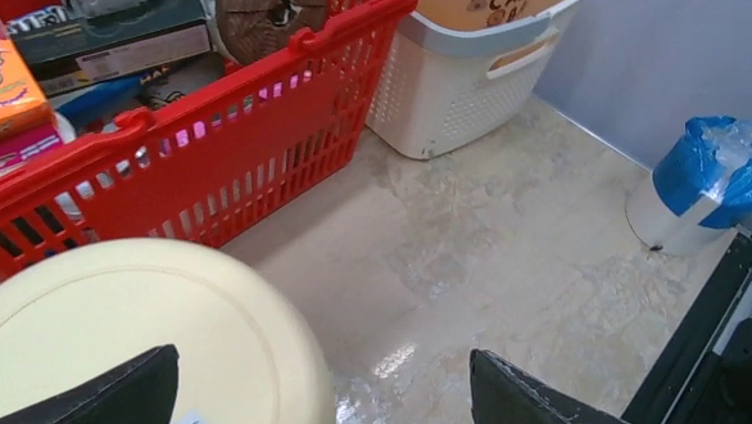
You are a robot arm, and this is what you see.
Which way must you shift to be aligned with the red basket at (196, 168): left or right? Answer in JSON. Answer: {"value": "left"}
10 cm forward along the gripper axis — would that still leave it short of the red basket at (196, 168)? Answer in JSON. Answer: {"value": true}
